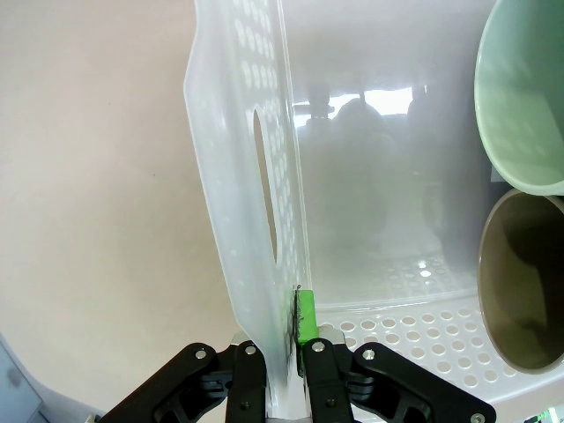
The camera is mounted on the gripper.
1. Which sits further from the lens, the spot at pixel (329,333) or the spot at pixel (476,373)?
the spot at pixel (476,373)
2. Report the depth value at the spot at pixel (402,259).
about 0.193 meters
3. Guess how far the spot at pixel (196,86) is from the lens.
about 0.069 meters
